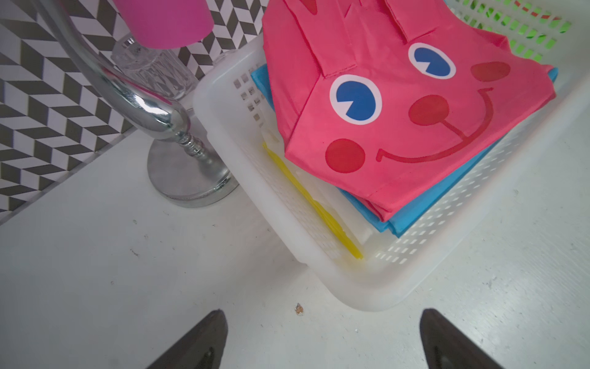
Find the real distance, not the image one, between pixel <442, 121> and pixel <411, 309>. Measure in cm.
It comes to 17.9 centimeters.
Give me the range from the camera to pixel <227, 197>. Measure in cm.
28.5 centimeters from the camera.
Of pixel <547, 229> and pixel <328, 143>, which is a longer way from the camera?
Pixel <547, 229> is further.
